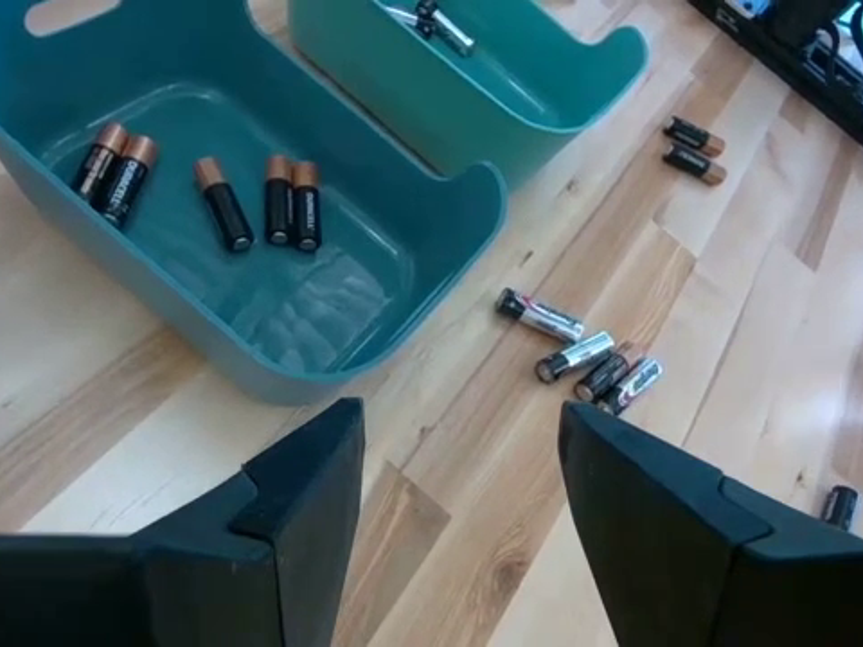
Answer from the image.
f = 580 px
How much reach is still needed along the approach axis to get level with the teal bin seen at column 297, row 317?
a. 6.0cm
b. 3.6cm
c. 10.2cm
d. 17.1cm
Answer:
d
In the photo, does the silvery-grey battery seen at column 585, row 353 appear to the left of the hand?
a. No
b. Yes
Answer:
a
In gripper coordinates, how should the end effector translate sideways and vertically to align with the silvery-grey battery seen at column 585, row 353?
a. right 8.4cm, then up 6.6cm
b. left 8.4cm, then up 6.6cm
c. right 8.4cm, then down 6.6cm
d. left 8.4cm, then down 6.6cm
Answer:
c
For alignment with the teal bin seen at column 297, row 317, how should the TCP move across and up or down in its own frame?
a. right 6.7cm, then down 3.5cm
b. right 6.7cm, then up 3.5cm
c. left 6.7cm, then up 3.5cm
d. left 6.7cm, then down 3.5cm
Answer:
d
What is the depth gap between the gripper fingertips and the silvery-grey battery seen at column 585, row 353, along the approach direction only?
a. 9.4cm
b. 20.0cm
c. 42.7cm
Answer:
b
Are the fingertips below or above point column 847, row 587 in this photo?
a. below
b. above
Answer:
b
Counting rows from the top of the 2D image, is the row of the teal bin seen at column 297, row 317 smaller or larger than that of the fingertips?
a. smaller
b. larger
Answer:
a
